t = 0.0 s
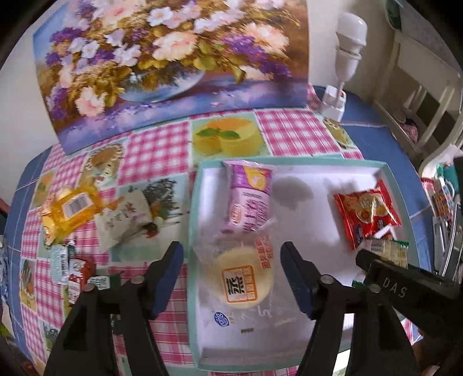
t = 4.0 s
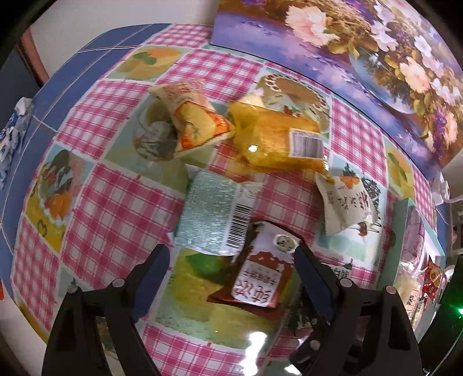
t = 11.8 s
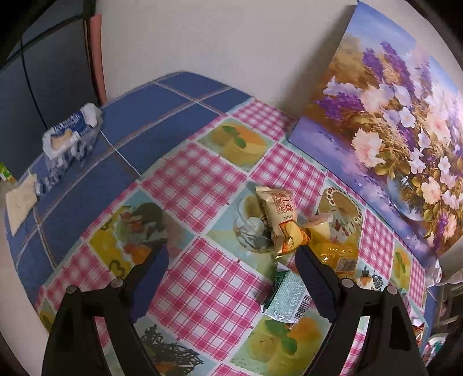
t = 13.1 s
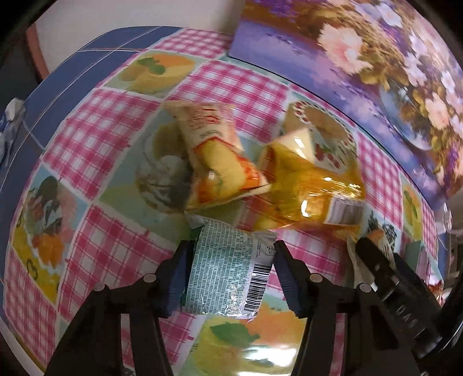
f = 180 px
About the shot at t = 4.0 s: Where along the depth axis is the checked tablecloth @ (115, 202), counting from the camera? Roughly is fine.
0.15 m
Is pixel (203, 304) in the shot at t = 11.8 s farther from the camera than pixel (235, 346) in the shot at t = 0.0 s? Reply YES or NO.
YES
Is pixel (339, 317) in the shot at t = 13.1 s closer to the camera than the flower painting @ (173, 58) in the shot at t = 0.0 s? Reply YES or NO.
YES
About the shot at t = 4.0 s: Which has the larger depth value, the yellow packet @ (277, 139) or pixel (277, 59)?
pixel (277, 59)
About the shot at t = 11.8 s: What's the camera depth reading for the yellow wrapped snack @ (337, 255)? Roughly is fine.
0.19 m
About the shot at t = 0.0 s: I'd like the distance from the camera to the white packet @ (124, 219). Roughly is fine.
0.19 m
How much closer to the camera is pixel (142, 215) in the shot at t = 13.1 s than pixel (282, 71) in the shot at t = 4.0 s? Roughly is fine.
0.10 m
